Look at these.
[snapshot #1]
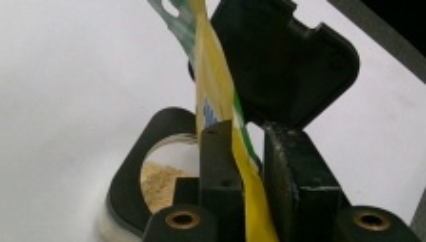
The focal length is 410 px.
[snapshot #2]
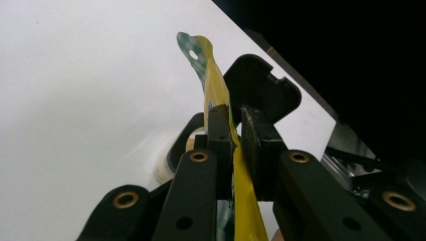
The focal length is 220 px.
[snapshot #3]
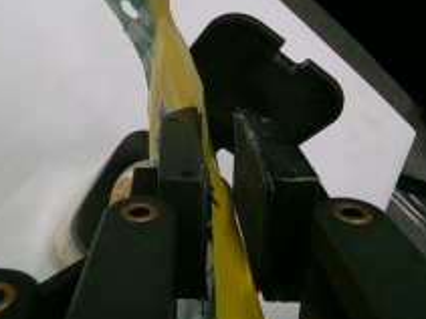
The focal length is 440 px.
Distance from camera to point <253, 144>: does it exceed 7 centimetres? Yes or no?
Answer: yes
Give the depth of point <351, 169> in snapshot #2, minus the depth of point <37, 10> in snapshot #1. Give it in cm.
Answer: 108.6 centimetres
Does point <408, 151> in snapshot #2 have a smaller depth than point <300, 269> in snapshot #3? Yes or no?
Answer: no
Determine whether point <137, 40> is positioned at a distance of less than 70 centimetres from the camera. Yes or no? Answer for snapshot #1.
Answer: yes
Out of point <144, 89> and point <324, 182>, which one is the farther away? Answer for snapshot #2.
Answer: point <144, 89>
